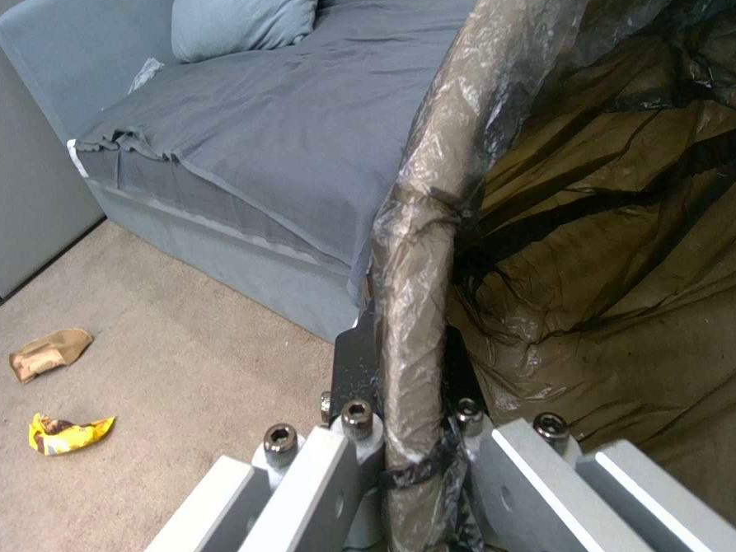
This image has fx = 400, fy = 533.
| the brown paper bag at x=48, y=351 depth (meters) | 0.905 |
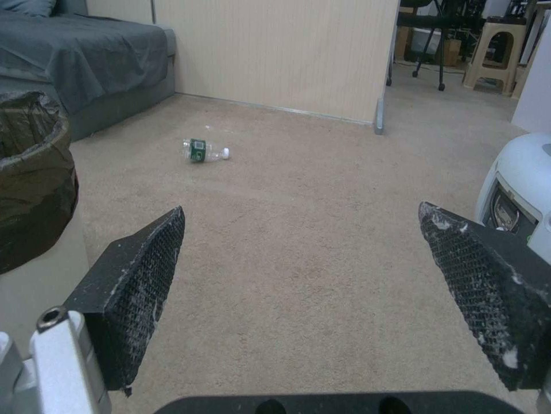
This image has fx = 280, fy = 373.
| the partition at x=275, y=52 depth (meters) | 1.400 |
